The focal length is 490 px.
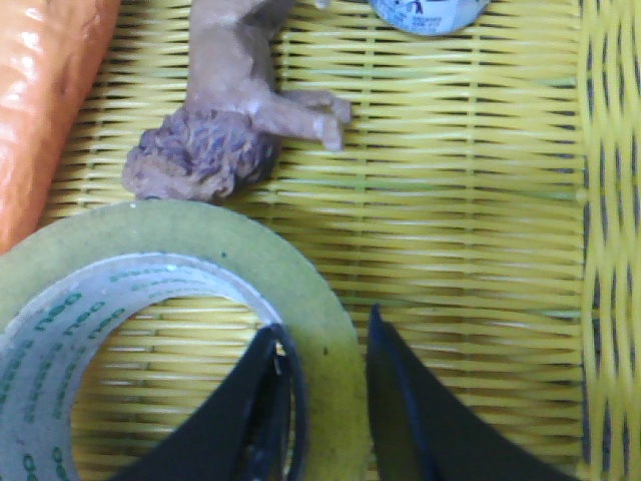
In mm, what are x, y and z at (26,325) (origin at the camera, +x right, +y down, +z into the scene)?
(-68, 22, 113)

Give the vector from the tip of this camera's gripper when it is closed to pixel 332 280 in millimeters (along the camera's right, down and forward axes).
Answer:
(2, -14, 54)

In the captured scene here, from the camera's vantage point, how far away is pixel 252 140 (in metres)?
0.16

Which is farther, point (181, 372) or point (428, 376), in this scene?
point (181, 372)

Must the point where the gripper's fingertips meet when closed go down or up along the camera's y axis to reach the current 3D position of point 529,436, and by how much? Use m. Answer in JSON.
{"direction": "down", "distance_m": 0.032}

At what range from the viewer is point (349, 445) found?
0.10 m

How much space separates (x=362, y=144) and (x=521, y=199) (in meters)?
0.06

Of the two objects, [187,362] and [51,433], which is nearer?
[51,433]

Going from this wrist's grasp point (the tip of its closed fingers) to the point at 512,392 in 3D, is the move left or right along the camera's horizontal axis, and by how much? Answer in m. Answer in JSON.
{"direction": "right", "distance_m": 0.059}

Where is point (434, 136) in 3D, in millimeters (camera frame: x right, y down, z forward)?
(40, -34, 180)

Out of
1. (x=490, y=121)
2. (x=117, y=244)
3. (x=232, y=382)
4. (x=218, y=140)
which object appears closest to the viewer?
(x=232, y=382)

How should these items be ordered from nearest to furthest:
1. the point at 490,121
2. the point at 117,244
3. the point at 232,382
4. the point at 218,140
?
the point at 232,382
the point at 117,244
the point at 218,140
the point at 490,121

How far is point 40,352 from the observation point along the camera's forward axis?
0.403 ft

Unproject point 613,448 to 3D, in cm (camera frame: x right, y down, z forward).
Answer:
(8.4, 6.3, 14.3)

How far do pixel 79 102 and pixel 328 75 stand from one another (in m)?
0.09

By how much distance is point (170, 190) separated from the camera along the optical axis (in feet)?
0.51

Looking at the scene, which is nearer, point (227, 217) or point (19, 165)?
point (227, 217)

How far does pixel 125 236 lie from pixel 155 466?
6.2cm

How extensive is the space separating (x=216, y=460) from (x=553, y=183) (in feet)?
0.49

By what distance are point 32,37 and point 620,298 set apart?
20.5 cm

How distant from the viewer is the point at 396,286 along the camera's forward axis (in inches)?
6.61

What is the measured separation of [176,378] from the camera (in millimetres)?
163

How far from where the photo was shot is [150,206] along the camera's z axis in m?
0.12

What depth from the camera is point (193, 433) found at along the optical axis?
0.07 metres

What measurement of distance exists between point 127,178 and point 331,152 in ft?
0.23

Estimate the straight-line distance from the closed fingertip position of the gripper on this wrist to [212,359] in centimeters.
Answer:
6.1

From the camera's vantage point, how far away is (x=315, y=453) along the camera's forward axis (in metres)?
0.10
